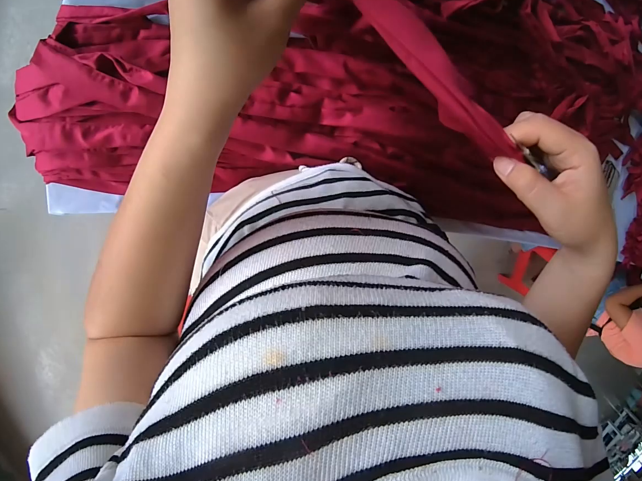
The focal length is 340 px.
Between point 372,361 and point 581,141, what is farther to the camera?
point 581,141

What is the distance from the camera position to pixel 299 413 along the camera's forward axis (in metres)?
0.11

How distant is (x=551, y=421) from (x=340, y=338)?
0.12 metres

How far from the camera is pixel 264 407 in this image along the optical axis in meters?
0.11

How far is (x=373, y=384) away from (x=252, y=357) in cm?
4.7

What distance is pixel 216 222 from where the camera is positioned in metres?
0.38

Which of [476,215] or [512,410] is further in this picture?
[476,215]

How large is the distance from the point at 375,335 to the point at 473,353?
45 mm

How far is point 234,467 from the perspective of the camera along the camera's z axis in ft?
0.32

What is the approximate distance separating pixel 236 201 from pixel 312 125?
0.12 meters

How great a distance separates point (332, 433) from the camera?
0.355ft

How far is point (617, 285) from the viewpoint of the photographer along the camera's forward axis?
108.4cm

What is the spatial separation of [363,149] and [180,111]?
0.27 meters

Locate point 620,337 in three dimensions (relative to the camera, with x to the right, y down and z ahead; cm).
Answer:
(123.2, 35.3, 94.4)

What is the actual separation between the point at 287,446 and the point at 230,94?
154 millimetres

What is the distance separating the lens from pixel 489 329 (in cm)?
13.9

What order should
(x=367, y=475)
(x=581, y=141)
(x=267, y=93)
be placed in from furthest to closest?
(x=267, y=93)
(x=581, y=141)
(x=367, y=475)

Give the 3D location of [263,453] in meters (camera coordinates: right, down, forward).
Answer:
(-0.021, 0.074, 0.101)

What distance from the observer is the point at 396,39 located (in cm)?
16.2

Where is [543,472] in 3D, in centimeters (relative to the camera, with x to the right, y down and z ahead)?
(10.8, 10.8, 10.8)

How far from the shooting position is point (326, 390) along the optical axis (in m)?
0.11

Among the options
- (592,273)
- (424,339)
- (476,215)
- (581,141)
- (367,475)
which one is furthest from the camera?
(476,215)
